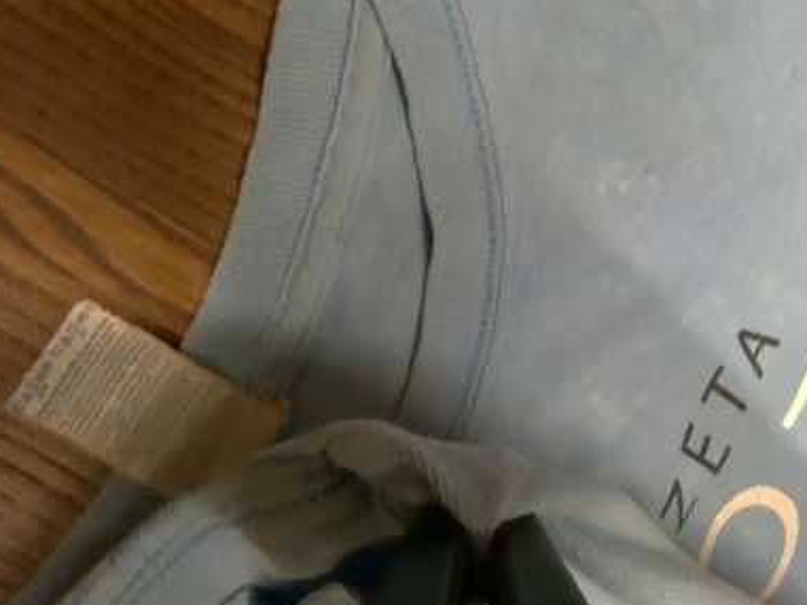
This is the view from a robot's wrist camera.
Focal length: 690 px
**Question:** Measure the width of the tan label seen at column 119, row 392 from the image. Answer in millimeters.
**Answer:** I'd estimate 27mm.

